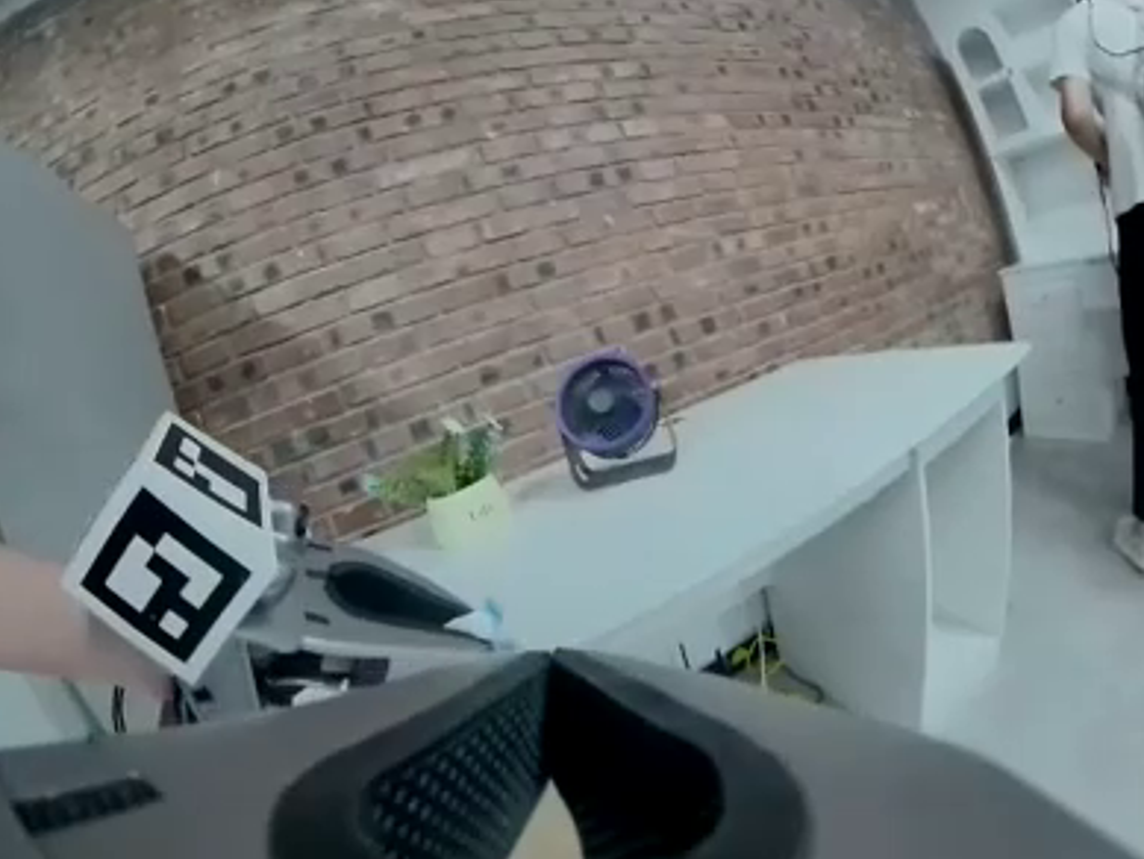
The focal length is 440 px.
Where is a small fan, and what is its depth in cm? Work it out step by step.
Position in the image: (604, 398)
Edge pixels: (559, 432), (661, 403)
Size in pixels = √((661 - 559)² + (432 - 403)²) = 106 px
True size ≈ 15.2 cm
Distance = focal length · true size / size in pixels = 440 · 15.2 / 106 = 63.1 cm
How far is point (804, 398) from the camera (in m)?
0.755
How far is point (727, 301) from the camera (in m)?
1.045
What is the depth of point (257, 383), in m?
0.776
